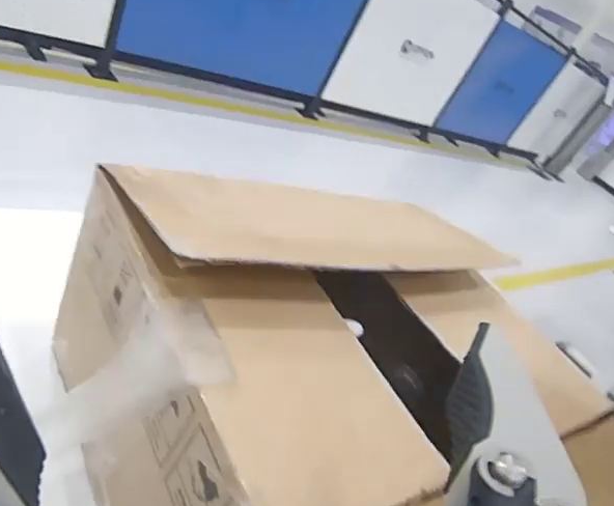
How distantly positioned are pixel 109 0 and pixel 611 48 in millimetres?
4997

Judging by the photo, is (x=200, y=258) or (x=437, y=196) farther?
(x=437, y=196)

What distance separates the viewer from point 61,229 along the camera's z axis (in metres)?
0.467

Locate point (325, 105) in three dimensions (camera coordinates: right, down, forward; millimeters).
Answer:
(108, -943, 3326)

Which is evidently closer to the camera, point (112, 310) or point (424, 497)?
point (424, 497)

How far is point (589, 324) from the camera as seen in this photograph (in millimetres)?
2815

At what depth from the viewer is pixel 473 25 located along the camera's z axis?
11.552ft

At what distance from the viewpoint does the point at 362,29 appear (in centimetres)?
306.1

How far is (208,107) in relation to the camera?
8.797 ft

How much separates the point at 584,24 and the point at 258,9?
4.172 m

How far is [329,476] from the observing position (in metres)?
0.193

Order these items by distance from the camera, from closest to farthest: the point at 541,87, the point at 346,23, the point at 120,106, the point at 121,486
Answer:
the point at 121,486
the point at 120,106
the point at 346,23
the point at 541,87

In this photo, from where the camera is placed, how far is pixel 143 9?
2.279m

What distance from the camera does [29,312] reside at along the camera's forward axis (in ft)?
1.216

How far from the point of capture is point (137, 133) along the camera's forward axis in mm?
2084

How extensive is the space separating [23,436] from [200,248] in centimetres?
13.4

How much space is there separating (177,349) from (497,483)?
14.4 centimetres

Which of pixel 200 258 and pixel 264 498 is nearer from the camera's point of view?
pixel 264 498

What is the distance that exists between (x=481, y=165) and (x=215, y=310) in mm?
4533

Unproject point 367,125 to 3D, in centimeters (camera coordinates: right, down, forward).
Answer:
(41.9, -89.6, 372.2)

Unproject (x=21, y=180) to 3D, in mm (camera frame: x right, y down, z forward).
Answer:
(-903, -238, 1475)

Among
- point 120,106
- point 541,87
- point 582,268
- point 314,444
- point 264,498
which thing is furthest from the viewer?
point 541,87

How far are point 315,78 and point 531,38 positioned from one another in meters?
1.819
